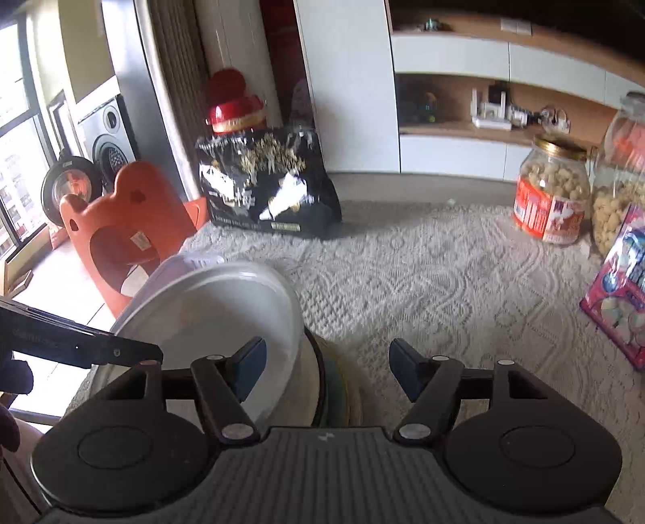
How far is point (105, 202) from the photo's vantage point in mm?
484

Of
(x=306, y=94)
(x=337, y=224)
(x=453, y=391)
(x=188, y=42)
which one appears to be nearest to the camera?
(x=453, y=391)

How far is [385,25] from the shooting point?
1.042 metres

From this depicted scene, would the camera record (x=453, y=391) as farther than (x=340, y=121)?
No

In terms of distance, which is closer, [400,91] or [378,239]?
[378,239]

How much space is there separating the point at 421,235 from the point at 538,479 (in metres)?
0.397

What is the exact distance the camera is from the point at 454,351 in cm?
26.1

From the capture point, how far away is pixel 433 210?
0.457 m

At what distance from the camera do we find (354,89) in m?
1.319

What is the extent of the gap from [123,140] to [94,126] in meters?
0.343

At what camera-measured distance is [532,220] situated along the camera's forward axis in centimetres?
35.4

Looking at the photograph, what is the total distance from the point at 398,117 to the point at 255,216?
1.262 metres

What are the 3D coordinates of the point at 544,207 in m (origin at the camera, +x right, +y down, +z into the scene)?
(0.298, -0.088, 0.326)

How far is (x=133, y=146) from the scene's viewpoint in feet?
4.554

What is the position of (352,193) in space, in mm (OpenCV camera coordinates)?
(127, -386, 1446)

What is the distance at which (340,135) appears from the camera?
4.980 feet

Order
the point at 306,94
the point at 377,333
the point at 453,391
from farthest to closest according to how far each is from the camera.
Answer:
the point at 306,94 > the point at 377,333 > the point at 453,391

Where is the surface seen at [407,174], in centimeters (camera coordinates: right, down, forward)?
(43.7, -52.9, 153.7)

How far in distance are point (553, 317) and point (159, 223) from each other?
0.690 metres

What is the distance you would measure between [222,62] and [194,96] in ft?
0.787

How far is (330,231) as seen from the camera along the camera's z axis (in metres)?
0.444

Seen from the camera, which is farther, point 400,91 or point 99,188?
point 99,188

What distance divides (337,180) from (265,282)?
1529mm
